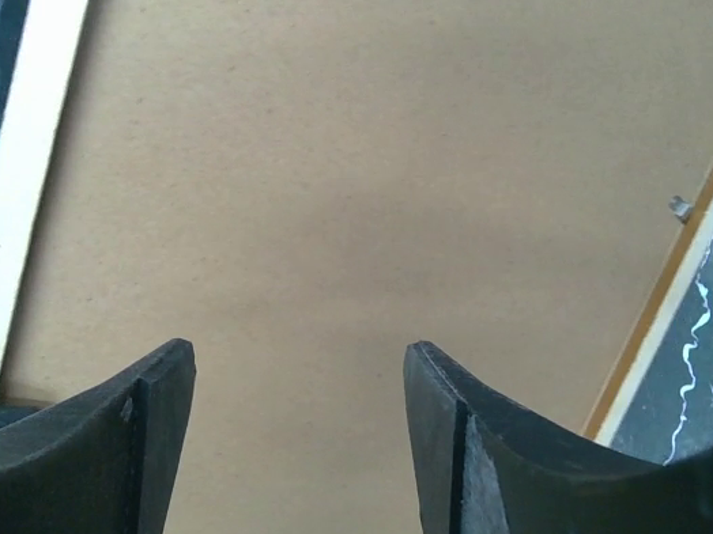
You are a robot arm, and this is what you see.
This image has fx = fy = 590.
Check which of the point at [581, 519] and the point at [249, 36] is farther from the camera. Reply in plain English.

Between the point at [581, 519] and the point at [249, 36], the greater distance from the camera belongs to the point at [249, 36].

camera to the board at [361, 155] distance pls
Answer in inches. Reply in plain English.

The board at [361, 155] sits 9.5 inches from the camera.

